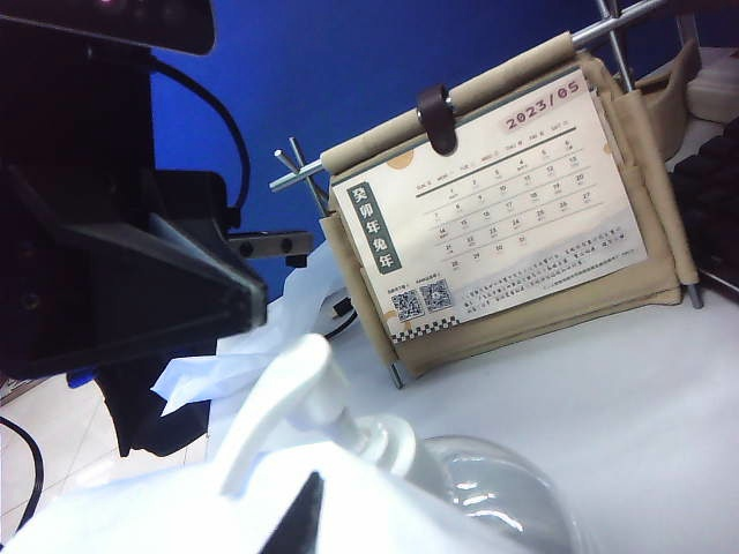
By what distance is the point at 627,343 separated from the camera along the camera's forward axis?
0.960 ft

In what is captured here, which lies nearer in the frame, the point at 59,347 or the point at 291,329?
the point at 59,347

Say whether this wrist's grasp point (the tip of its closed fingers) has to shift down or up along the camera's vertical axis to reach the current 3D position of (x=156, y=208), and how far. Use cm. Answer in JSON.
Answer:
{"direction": "up", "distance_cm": 5.9}

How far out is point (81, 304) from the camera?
15.7 centimetres

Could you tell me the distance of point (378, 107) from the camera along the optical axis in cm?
50.8

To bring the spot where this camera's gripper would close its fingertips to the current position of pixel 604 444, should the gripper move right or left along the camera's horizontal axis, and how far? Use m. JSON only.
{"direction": "right", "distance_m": 0.117}

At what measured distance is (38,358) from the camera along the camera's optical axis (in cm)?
15.1

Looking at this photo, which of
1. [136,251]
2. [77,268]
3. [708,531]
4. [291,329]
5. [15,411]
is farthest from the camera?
[15,411]

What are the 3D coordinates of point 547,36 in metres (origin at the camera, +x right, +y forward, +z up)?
(0.164, 0.504, 0.228)

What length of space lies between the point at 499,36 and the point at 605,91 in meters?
0.25

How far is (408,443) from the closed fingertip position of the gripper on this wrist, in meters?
0.04

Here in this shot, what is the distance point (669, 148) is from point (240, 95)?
0.37 metres

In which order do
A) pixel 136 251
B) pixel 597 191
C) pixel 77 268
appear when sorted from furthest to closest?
pixel 597 191 > pixel 77 268 > pixel 136 251

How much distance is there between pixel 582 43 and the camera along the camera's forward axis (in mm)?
282

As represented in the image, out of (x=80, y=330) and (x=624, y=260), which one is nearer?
(x=80, y=330)

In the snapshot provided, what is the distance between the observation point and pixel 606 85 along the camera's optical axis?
28.2cm

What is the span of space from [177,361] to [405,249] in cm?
25.8

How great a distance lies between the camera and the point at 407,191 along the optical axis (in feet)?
1.07

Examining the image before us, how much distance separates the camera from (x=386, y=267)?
0.34 metres

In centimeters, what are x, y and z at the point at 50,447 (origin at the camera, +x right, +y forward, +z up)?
(-130.3, 210.7, -68.8)

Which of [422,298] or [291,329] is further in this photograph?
[291,329]

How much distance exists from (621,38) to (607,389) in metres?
0.19

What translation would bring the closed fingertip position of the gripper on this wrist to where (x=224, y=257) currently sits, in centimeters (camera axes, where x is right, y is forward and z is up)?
(-3.0, 4.0, 4.2)

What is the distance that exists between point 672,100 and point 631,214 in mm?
193

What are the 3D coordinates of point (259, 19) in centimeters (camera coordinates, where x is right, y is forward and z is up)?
(-10.3, 46.4, 22.6)

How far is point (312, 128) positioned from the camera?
1.659ft

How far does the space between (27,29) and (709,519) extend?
29.0cm
